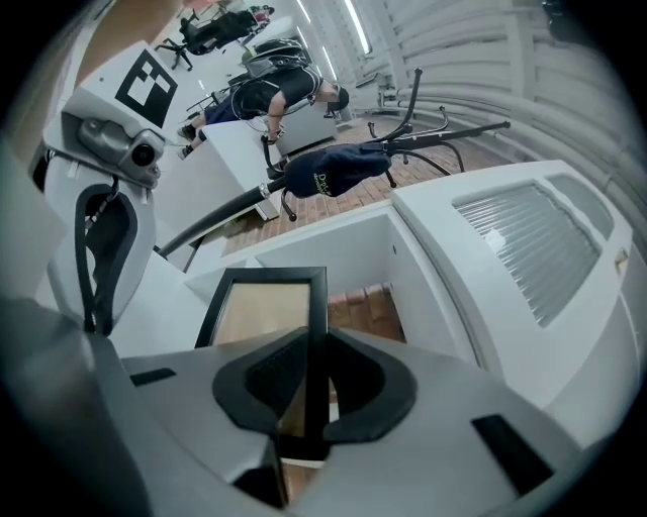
Please tell me the depth of point x=251, y=153 as seen from the camera. Report lengths in mm.
890
Can you tell how far point x=423, y=250 is from the camera? Report lengths in mm.
154
What distance is there between point x=403, y=275 and point x=318, y=120? Report lengths in mm.
2095
Checking: how far is point x=347, y=114 from my camera right now? Report lengths in mm.
2030
How far off is point x=446, y=144 from whoever took this picture? Report lengths in mm.
353
